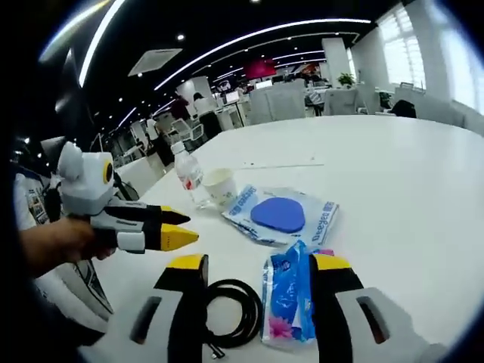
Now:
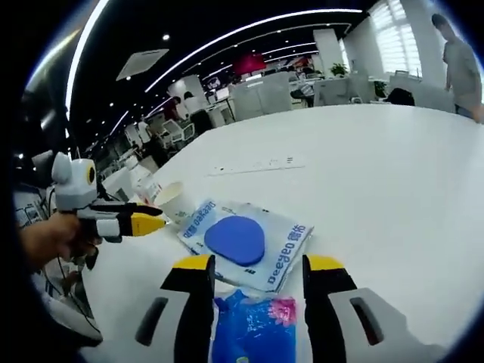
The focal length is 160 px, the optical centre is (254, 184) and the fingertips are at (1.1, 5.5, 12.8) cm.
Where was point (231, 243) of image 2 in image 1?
[276, 216]
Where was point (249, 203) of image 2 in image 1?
[287, 188]
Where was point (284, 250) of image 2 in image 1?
[322, 217]
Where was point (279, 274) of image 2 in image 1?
[322, 232]
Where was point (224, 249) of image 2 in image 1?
[272, 222]
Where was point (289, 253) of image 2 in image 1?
[326, 219]
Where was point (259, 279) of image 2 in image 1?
[305, 239]
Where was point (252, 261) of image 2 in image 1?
[297, 228]
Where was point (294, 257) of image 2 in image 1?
[330, 222]
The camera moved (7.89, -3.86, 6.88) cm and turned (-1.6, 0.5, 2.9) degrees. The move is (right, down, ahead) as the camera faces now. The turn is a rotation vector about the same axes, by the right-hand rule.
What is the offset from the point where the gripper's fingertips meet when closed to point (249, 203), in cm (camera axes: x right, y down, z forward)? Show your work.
In image 1: (287, 188)
Lens distortion: small
Without the rotation = (287, 188) rotated by (1.6, -0.5, -2.9) degrees = (286, 182)
Shift in x = 286 - 249 = 37 px
Pixels from centre = 286 - 254 = 32 px
Depth = (focal length * move right - pixels from centre * move ahead) / shift = (160 * 7.89 - 32 * 6.88) / 37 = (1262.4 - 220.16) / 37 = 1042.24 / 37 = 28.2 cm
Right of the camera = (x - centre x) * depth / focal length = (249 - 254) * 28.2 / 160 = -0.9 cm
Down from the camera = (y - centre y) * depth / focal length = (203 - 184) * 28.2 / 160 = 3.3 cm
Offset = (right, down, depth) - fingertips = (-0.9, 3.3, 28.2) - (1.1, 5.5, 12.8) = (-2.0, -2.2, 15.4) cm
Would the fingertips close on that exact spot? no
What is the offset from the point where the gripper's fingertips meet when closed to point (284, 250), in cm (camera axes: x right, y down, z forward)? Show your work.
In image 1: (322, 217)
Lens distortion: small
Without the rotation = (322, 217) rotated by (1.6, -0.5, -2.9) degrees = (321, 209)
Shift in y = 209 - 250 = -41 px
Pixels from centre = 209 - 184 = 25 px
Depth = (focal length * move down - pixels from centre * move ahead) / shift = (160 * (-3.86) - 25 * 6.88) / (-41) = (-617.6 - 172) / (-41) = -789.6 / (-41) = 19.3 cm
Right of the camera: about 3.9 cm
Down from the camera: about 8.7 cm
Offset = (right, down, depth) - fingertips = (3.9, 8.7, 19.3) - (1.1, 5.5, 12.8) = (2.8, 3.2, 6.5) cm
Would the fingertips close on that exact spot? no
